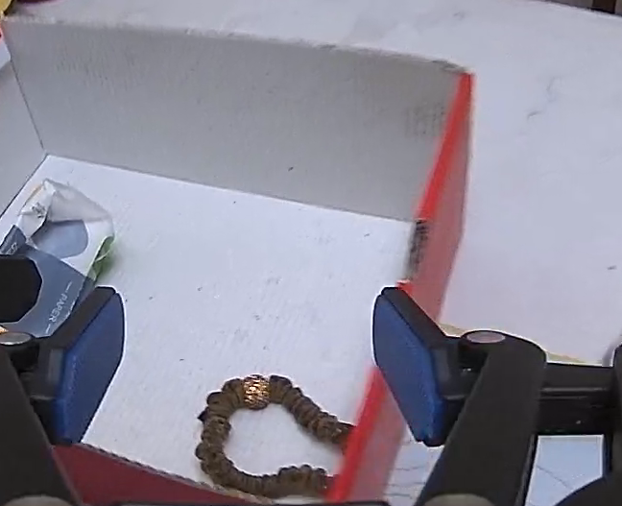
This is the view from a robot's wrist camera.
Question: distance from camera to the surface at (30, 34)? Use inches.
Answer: The depth is 15.0 inches.

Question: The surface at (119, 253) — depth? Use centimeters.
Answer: Estimated at 39.9 centimeters.

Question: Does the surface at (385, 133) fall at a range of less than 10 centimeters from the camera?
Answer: No.

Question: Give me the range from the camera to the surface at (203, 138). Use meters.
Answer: 0.397 meters or so.

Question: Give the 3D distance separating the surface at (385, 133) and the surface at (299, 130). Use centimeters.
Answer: Estimated: 4.7 centimeters.

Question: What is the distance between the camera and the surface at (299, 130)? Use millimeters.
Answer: About 369 millimeters.

